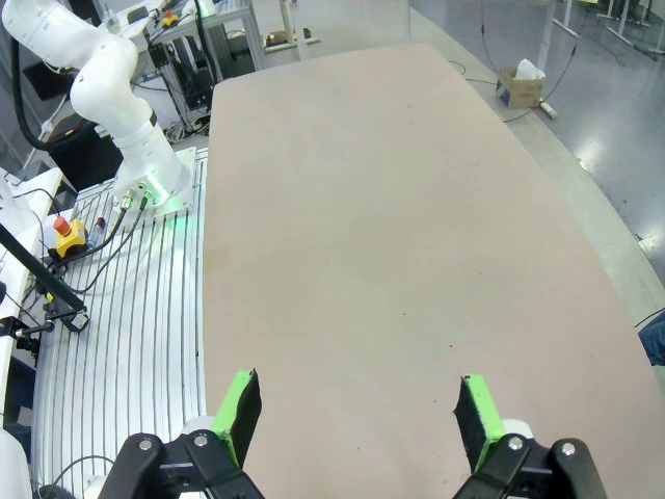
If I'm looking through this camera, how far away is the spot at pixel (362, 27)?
That's 3.01 meters.
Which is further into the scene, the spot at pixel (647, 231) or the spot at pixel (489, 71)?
That's the spot at pixel (489, 71).
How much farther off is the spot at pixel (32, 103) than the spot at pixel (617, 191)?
By about 1.34 meters.
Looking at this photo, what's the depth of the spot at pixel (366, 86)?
It's 0.79 meters away.
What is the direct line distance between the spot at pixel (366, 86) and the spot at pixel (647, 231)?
They're about 1.80 meters apart.
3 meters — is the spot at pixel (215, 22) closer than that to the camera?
yes
